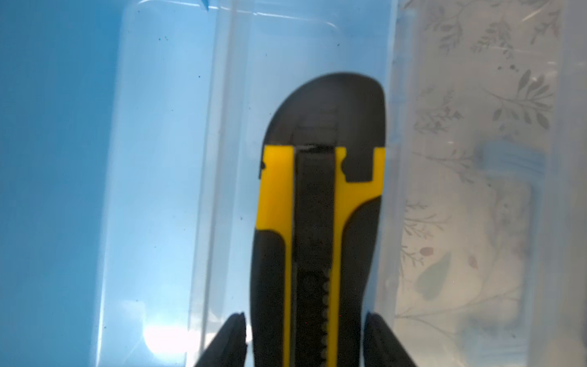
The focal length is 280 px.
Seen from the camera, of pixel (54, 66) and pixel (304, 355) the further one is pixel (54, 66).
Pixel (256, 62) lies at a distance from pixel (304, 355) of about 14.9 centimeters.
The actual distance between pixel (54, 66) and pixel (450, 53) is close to 21.6 centimeters.
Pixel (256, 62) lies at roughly 17.2 centimeters from the camera.
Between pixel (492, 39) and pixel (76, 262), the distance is 27.6 centimeters.
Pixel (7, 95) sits 11.1 centimeters from the camera.
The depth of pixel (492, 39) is 17.0 centimeters.
